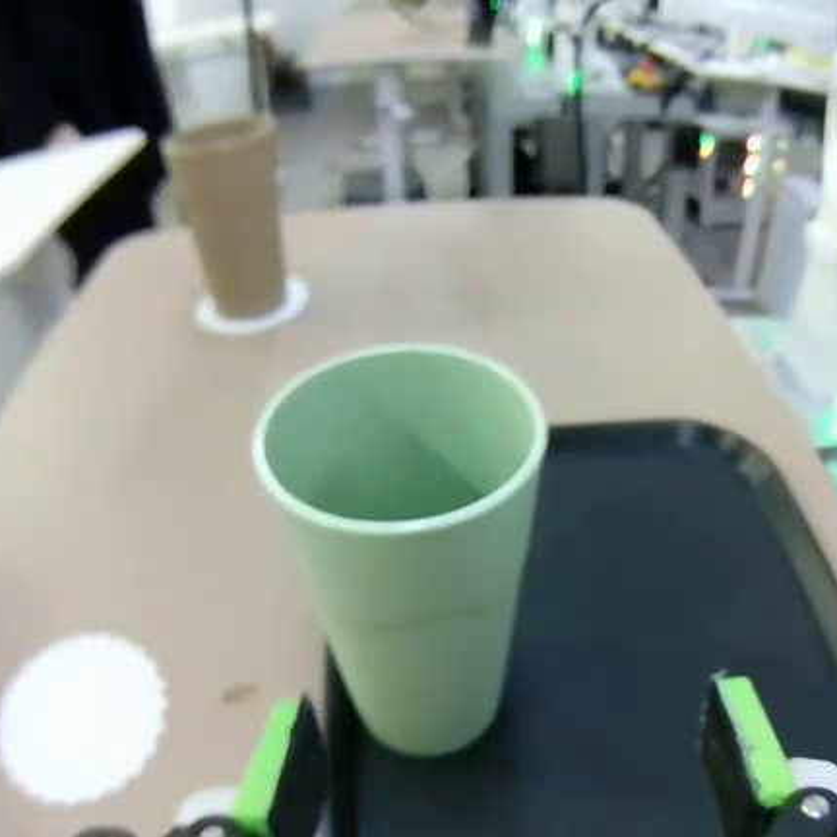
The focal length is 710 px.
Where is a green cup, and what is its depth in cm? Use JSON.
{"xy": [405, 543], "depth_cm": 18.0}
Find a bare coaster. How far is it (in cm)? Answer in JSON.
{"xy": [80, 717], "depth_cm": 30.2}
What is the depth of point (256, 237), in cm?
51.2
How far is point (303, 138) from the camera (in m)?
3.391
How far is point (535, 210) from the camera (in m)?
0.720
